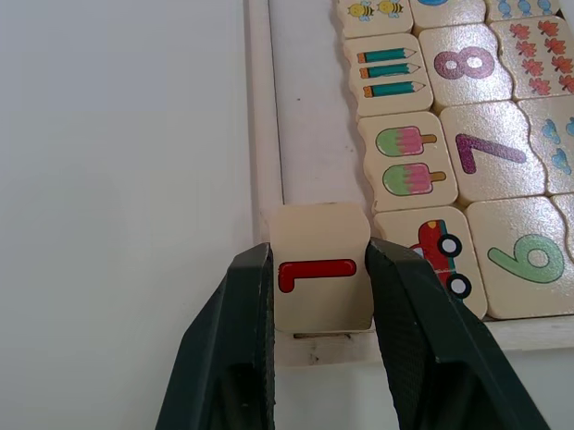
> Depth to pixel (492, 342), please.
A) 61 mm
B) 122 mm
A
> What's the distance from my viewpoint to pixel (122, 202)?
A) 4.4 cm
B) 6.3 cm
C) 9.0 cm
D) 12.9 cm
D
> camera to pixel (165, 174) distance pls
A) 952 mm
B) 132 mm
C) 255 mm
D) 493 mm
B
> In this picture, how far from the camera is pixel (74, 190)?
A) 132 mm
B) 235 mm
A
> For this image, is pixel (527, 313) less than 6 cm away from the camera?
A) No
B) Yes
A
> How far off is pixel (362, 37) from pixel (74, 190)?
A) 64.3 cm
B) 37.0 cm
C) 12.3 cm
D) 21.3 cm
C
